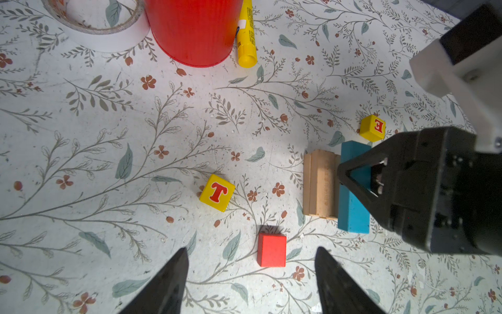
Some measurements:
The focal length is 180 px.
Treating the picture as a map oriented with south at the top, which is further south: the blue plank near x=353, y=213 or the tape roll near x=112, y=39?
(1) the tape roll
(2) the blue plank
1
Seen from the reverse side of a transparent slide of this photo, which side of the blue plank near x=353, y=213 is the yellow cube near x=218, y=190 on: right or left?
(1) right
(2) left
1
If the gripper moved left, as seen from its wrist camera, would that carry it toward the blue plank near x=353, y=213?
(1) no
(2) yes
1
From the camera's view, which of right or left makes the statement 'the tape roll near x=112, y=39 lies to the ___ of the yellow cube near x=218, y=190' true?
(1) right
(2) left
2
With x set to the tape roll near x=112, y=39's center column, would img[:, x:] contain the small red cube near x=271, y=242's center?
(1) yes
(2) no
1
